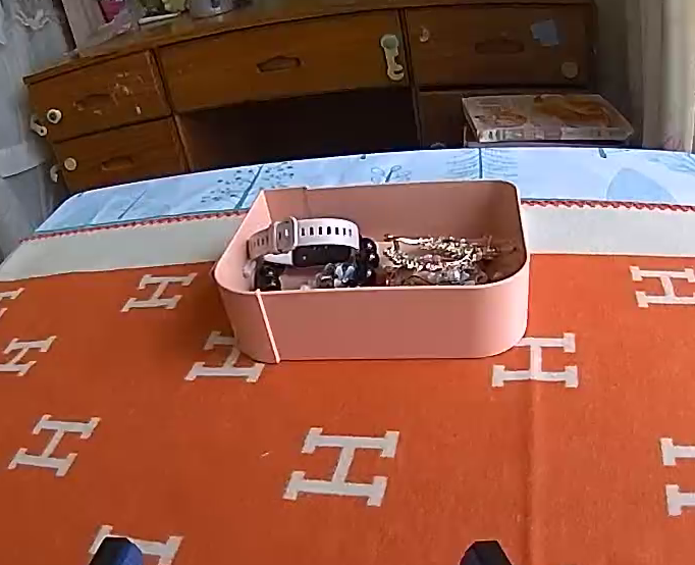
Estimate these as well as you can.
Q: Judging from the image, how far is the pink tray at pixel (376, 322) from the orange blanket at pixel (427, 496) in mm? No need to be exact.
A: about 101 millimeters
Q: Which object, the orange blanket at pixel (427, 496) or the white watch at pixel (315, 233), has more distance to the camera?
A: the white watch
Q: Can you see whether the spot at pixel (365, 94) or the pink tray at pixel (376, 322) is farther from the camera?
A: the spot at pixel (365, 94)
Q: Quick sanity check: the spot at pixel (308, 253) more than 200 millimeters out from the camera?
A: yes
